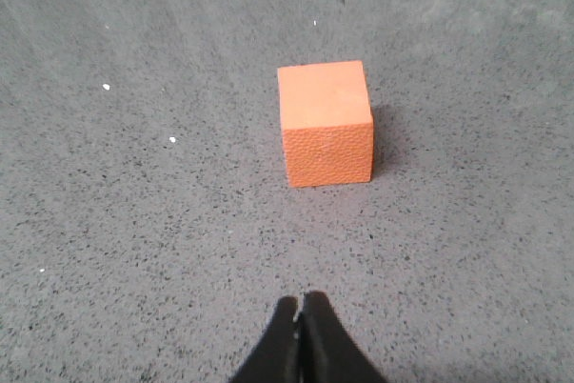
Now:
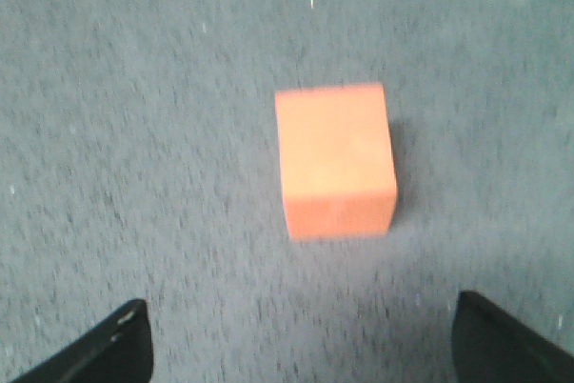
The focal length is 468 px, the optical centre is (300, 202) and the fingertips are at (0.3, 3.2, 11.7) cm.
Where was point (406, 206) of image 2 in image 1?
[386, 162]
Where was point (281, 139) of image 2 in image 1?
[281, 93]
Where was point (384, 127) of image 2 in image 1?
[362, 83]
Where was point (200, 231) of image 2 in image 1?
[213, 183]
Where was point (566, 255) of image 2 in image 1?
[524, 193]
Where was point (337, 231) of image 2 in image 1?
[328, 176]
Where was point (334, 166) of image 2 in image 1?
[322, 107]
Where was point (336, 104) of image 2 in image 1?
[325, 70]
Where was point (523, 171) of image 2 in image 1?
[483, 137]
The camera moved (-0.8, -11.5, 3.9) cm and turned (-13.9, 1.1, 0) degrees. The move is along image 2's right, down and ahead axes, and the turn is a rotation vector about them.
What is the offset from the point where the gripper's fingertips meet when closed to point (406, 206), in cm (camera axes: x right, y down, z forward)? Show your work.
In image 1: (386, 162)
Lens distortion: small
Without the rotation = (386, 162) rotated by (13.9, -1.1, 0) degrees = (381, 43)
Disparity in y = 43 − 206 = -163 px
Pixels from centre = 43 − 202 = -159 px
Depth = (focal length × move down − pixels from centre × move ahead) / disparity = (468 × (-11.5) − (-159) × 3.9) / (-163) = (-5382 − (-620.1)) / (-163) = -4761.9 / (-163) = 29.2 cm
Right of the camera = (x − centre x) × depth / focal length = (406 − 300) × 29.2 / 468 = 6.6 cm
Down from the camera = (y − centre y) × depth / focal length = (206 − 202) × 29.2 / 468 = 0.2 cm
From the fingertips = (right, down, depth) − fingertips = (6.6, 0.2, 29.2) − (0.3, 3.2, 11.7) = (6.3, -3.0, 17.5) cm
Between the fingers? no
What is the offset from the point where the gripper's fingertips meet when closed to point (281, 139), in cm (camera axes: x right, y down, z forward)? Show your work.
In image 1: (281, 93)
Lens distortion: small
Without the rotation = (281, 93) rotated by (13.9, -1.1, 0) degrees = (270, -37)
Disparity in y = -37 − 139 = -176 px
Pixels from centre = -37 − 202 = -239 px
Depth = (focal length × move down − pixels from centre × move ahead) / disparity = (468 × (-11.5) − (-239) × 3.9) / (-176) = (-5382 − (-932.1)) / (-176) = -4449.9 / (-176) = 25.3 cm
Right of the camera = (x − centre x) × depth / focal length = (281 − 300) × 25.3 / 468 = -1.0 cm
Down from the camera = (y − centre y) × depth / focal length = (139 − 202) × 25.3 / 468 = -3.4 cm
From the fingertips = (right, down, depth) − fingertips = (-1.0, -3.4, 25.3) − (0.3, 3.2, 11.7) = (-1.3, -6.6, 13.6) cm
Between the fingers? no
